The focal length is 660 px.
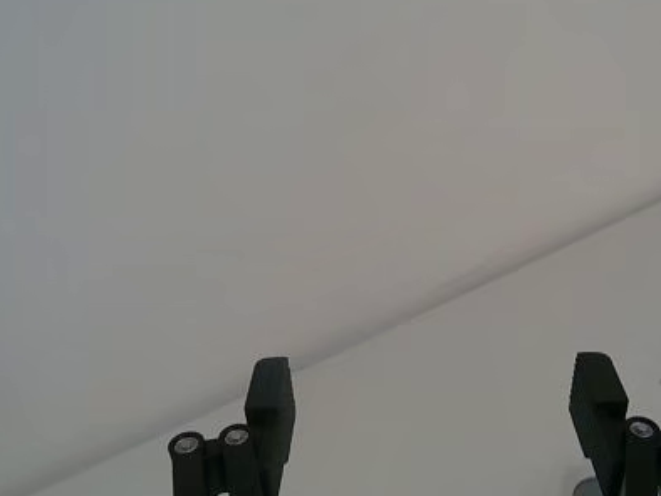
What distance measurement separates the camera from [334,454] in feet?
1.021

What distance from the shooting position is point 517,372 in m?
0.339

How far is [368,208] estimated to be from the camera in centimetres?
39.7

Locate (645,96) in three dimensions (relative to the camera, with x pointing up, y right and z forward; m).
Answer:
(0.112, 0.230, 0.467)

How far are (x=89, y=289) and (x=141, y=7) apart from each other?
0.134 m

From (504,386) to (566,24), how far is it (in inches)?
9.47

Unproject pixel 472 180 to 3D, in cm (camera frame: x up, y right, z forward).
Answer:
(4.4, 9.2, 42.6)

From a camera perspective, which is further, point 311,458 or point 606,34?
point 606,34

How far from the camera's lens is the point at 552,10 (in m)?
0.411

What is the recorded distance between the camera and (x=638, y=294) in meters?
0.383

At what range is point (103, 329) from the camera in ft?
1.139

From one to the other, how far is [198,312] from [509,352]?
17.2 centimetres

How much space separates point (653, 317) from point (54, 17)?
334 millimetres

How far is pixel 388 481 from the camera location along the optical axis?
28.9 cm

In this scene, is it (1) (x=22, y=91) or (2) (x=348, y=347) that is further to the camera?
(2) (x=348, y=347)

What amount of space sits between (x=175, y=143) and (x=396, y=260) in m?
0.156

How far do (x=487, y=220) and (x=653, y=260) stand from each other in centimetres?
11.3

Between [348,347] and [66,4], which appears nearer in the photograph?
[66,4]

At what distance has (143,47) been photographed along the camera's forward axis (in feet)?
1.031

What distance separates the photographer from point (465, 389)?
0.335 m

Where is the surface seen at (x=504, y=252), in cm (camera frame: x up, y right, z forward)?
(-0.3, 12.2, 45.6)
